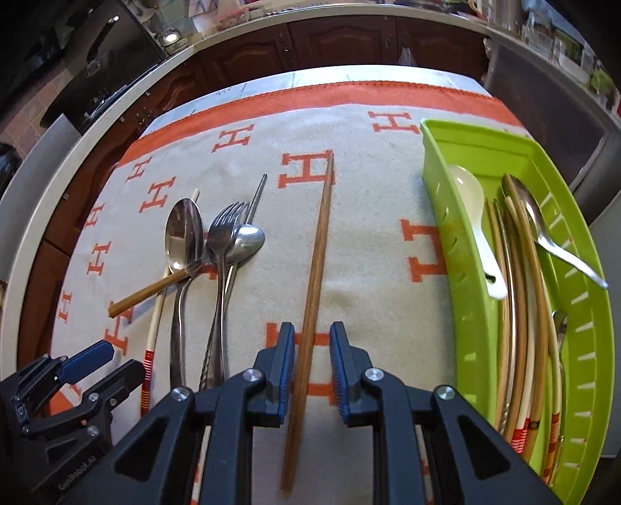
the fork at (225, 241) depth (from camera) (millimeters):
149
measured depth of pixel (212, 361) (millimeters):
130
depth of the cream cloth at (373, 241) (millimeters):
147
viewer distance to pixel (144, 125) (millimeters):
421
pixel (114, 340) depth value (millimeters):
153
camera range to pixel (346, 370) (millimeters):
85
